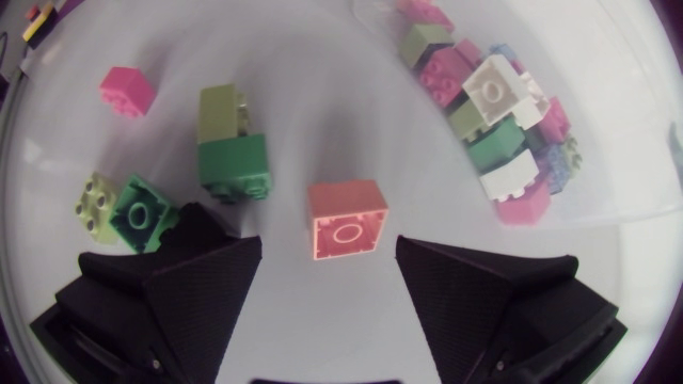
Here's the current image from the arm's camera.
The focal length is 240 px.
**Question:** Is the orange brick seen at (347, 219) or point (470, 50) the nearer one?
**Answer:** orange brick seen at (347, 219)

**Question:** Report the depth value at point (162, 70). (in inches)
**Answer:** 5.4

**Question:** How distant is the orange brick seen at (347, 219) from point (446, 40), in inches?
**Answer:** 5.8

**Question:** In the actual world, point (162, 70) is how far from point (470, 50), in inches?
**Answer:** 9.3

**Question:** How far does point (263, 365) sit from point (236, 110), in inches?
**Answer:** 5.2

